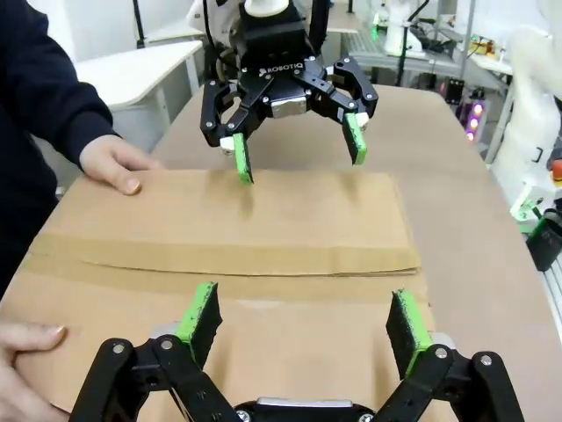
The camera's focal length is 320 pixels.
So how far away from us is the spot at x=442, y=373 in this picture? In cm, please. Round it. Close to 8 cm.
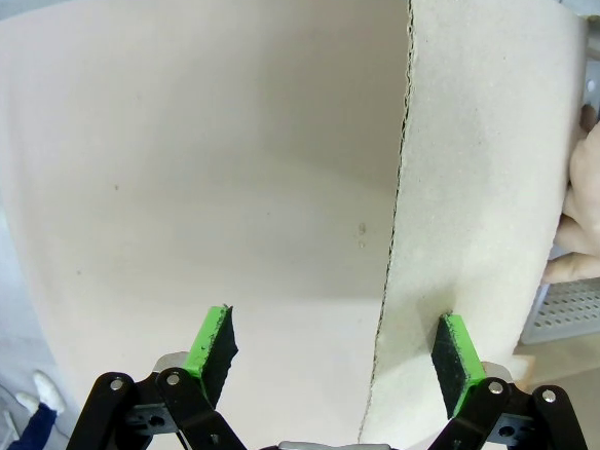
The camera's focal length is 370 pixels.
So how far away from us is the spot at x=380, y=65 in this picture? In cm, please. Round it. Close to 23 cm.
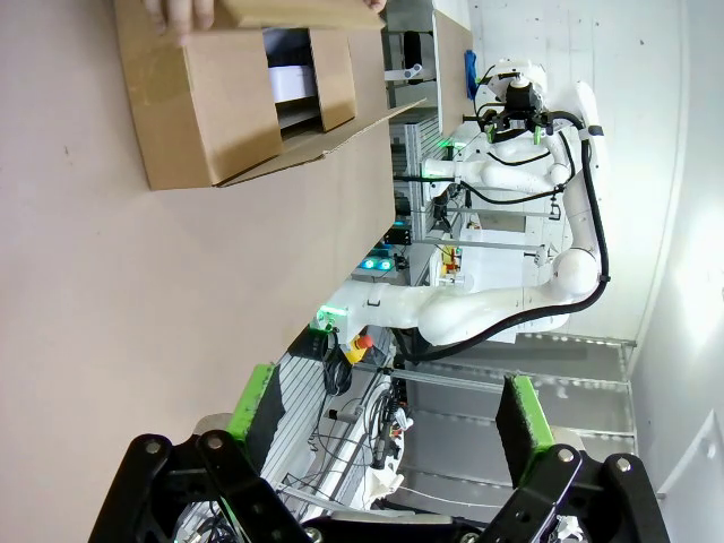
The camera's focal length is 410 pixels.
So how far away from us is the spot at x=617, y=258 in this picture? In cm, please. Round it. Close to 313 cm.
